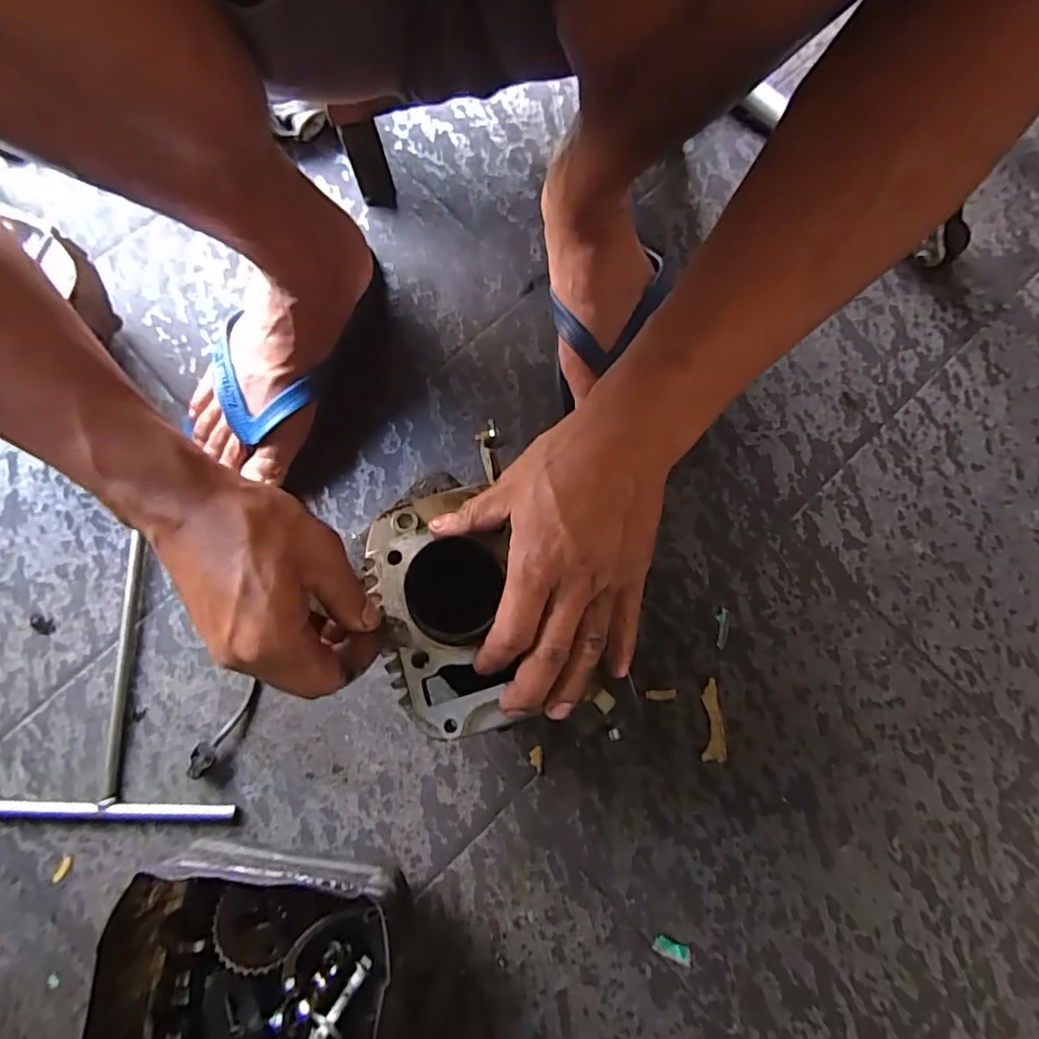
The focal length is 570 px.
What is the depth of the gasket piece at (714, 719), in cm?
43.6
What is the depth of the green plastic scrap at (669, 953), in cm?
40.3
